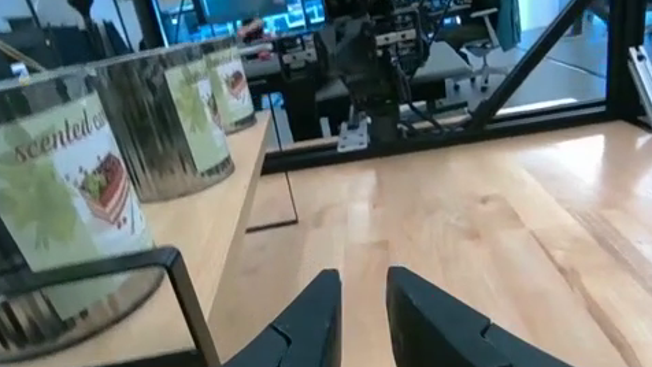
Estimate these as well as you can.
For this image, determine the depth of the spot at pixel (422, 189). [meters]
I'd say 0.586 meters.
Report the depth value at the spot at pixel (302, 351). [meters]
Estimated at 0.064 meters.
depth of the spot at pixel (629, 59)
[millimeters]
646 millimeters, roughly.
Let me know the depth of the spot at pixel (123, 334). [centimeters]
14.6 centimeters from the camera.
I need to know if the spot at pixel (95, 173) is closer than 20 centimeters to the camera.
Yes.
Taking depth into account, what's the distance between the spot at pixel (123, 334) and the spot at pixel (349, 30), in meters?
That's roughly 0.461 meters.
